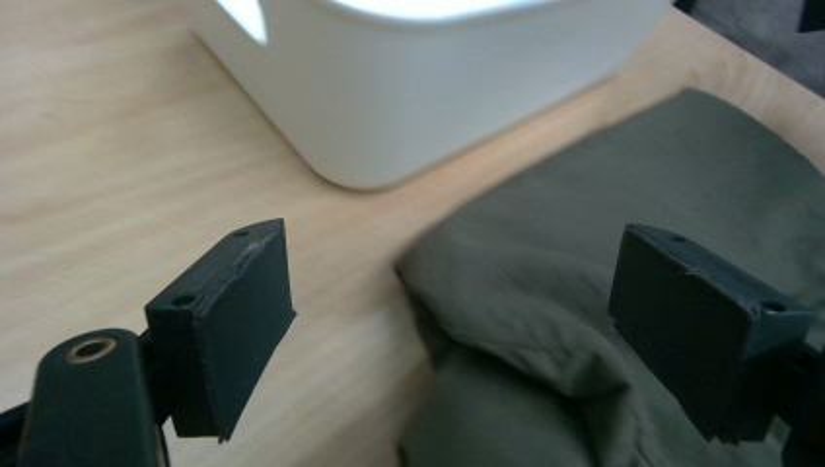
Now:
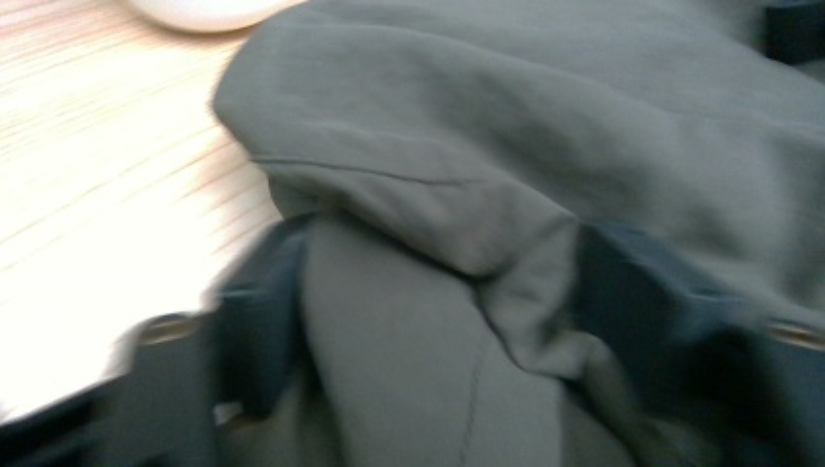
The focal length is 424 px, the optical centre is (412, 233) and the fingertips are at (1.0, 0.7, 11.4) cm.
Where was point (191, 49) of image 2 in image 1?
[347, 198]
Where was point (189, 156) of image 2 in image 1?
[339, 296]
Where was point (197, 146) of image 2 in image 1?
[346, 288]
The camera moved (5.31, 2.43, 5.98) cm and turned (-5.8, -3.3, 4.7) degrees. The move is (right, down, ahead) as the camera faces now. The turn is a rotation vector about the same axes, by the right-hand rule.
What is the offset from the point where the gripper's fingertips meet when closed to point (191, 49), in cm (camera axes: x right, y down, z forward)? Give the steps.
In image 1: (347, 198)
Lens distortion: small
Without the rotation = (347, 198) rotated by (5.8, 3.3, -4.7) degrees = (367, 159)
Shift in x = 367 - 191 = 176 px
Pixels from centre = 367 - 412 = -45 px
Depth = (focal length × move right - pixels from centre × move ahead) / shift = (424 × 5.31 - (-45) × 5.98) / 176 = (2251.44 - (-269.1)) / 176 = 2520.54 / 176 = 14.3 cm
Right of the camera = (x - centre x) × depth / focal length = (191 - 412) × 14.3 / 424 = -7.5 cm
Down from the camera = (y - centre y) × depth / focal length = (49 - 233) × 14.3 / 424 = -6.2 cm
Offset = (right, down, depth) - fingertips = (-7.5, -6.2, 14.3) - (1.0, 0.7, 11.4) = (-8.5, -6.9, 2.9) cm
Would the fingertips close on that exact spot? no
